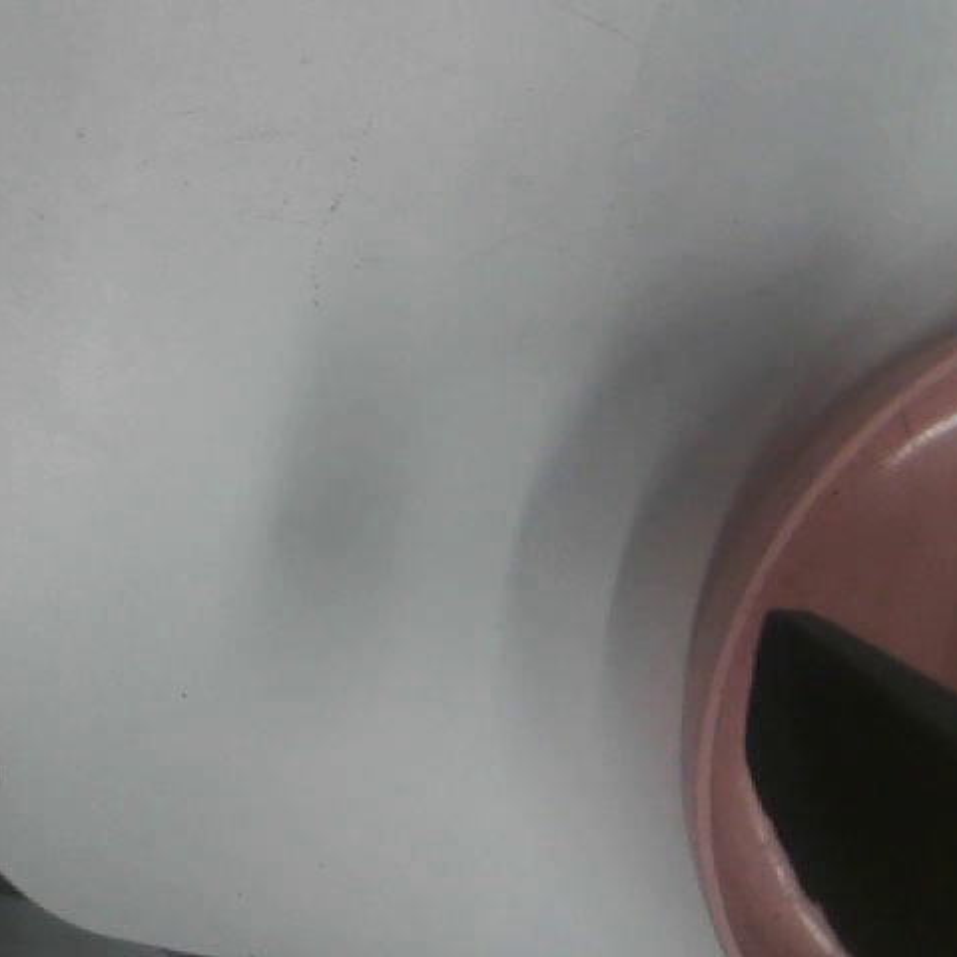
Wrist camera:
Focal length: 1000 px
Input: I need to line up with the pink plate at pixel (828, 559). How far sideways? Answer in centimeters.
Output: right by 11.6 cm
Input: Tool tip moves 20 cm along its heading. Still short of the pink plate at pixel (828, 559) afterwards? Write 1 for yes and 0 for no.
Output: 0
